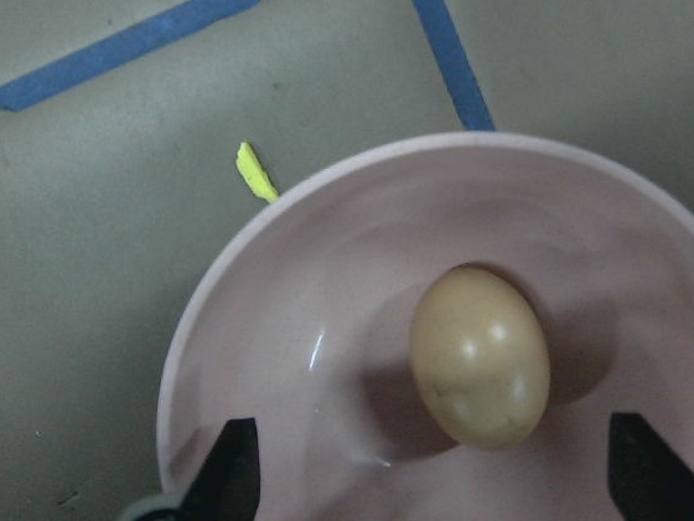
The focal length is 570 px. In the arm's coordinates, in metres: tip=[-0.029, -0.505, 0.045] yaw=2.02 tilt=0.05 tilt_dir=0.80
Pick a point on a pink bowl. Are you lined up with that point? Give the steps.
Pink bowl: pixel (289, 340)
Where the gripper would land: (423, 400)
Error right in the image ≈ -0.044 m
Error up in the image ≈ 0.015 m
Image right, in the arm's axes = (cos(yaw), sin(yaw)) = (cos(2.02), sin(2.02)) = (-0.434, 0.901)
Image up, in the arm's axes = (-sin(yaw), cos(yaw)) = (-0.901, -0.434)
Move = error right × image right + error up × image up = -0.044 × (-0.434, 0.901) + 0.015 × (-0.901, -0.434) = (0.006, -0.046) m
Target = tip + move = (-0.029, -0.505) + (0.006, -0.046) = (-0.023, -0.551) m
Distance to move = √(0.006² + (-0.046)²) = 0.046 m
Lined up (within 0.02 m)? 0.046 ≥ 0.02, so no
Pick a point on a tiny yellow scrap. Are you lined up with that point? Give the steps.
Tiny yellow scrap: pixel (248, 164)
Where the gripper would land: (423, 400)
Error right in the image ≈ -0.058 m
Error up in the image ≈ 0.073 m
Image right, in the arm's axes = (cos(yaw), sin(yaw)) = (cos(2.02), sin(2.02)) = (-0.434, 0.901)
Image up, in the arm's axes = (-sin(yaw), cos(yaw)) = (-0.901, -0.434)
Move = error right × image right + error up × image up = -0.058 × (-0.434, 0.901) + 0.073 × (-0.901, -0.434) = (-0.041, -0.084) m
Target = tip + move = (-0.029, -0.505) + (-0.041, -0.084) = (-0.070, -0.589) m
Distance to move = √((-0.041)² + (-0.084)²) = 0.093 m
Lined up (within 0.02 m)? 0.093 ≥ 0.02, so no
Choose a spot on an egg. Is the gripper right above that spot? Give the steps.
Egg: pixel (478, 360)
Where the gripper would land: (423, 400)
Error right in the image ≈ 0.016 m
Error up in the image ≈ 0.015 m
Image right, in the arm's axes = (cos(yaw), sin(yaw)) = (cos(2.02), sin(2.02)) = (-0.434, 0.901)
Image up, in the arm's axes = (-sin(yaw), cos(yaw)) = (-0.901, -0.434)
Move = error right × image right + error up × image up = 0.016 × (-0.434, 0.901) + 0.015 × (-0.901, -0.434) = (-0.020, 0.008) m
Target = tip + move = (-0.029, -0.505) + (-0.020, 0.008) = (-0.049, -0.497) m
Distance to move = √((-0.020)² + 0.008²) = 0.022 m
Lined up (within 0.02 m)? 0.022 ≥ 0.02, so no
